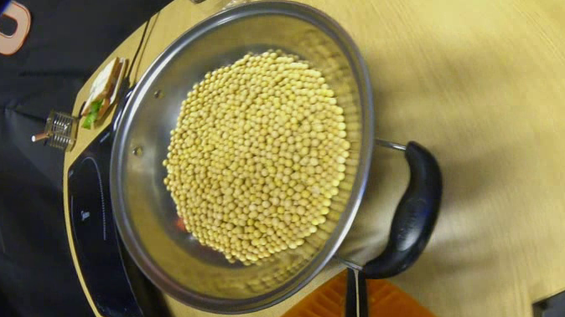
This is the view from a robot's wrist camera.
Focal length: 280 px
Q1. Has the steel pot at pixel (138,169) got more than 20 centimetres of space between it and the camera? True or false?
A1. true

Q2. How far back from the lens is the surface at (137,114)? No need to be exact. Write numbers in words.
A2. twenty-six centimetres

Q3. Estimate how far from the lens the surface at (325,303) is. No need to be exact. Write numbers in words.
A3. eleven centimetres

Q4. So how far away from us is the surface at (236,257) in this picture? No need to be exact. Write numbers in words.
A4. twenty-one centimetres

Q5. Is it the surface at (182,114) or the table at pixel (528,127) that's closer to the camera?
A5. the table at pixel (528,127)

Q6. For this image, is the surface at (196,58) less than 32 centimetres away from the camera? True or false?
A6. true

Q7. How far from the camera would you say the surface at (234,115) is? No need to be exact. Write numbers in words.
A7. twenty-four centimetres

